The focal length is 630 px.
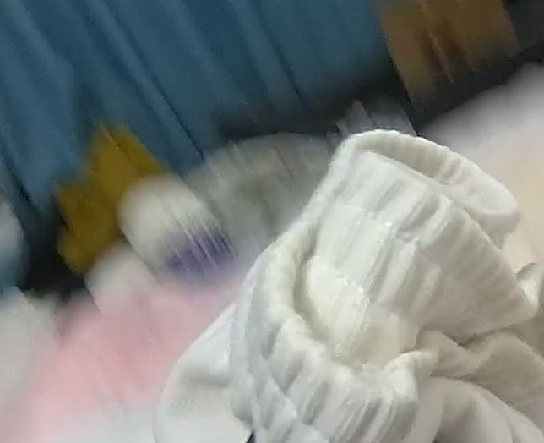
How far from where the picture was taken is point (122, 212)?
3.632 ft

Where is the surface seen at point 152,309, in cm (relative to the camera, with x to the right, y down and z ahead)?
(-10.3, 7.3, 52.8)

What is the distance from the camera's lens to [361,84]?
160.7 centimetres

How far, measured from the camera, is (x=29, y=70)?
1.44 m

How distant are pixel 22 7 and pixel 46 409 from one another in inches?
49.35

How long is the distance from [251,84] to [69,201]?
0.61 meters

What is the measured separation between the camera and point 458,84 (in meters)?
0.91

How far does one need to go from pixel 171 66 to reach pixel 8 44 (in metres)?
0.42

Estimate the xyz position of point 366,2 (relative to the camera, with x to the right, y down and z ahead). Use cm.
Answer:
(25.0, -62.1, 169.4)

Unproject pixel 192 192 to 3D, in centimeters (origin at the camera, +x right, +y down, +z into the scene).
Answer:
(-13.8, -5.2, 108.9)

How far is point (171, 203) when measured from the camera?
1.07 meters

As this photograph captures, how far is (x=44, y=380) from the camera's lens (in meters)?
0.47

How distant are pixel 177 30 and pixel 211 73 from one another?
145 mm

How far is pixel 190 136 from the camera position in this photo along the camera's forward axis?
1.60 m

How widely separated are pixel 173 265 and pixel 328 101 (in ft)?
2.26

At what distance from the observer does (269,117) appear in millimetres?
1325

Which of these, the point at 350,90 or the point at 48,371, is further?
the point at 350,90

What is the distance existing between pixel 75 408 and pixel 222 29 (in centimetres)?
133.9

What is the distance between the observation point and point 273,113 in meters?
1.34
